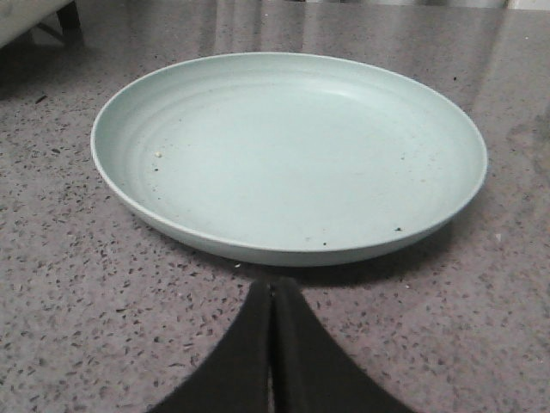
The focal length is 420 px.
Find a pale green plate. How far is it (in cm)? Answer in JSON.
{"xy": [287, 154], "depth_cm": 24.3}
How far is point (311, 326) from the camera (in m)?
0.087
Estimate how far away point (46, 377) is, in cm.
13.7
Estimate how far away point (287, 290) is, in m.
0.105
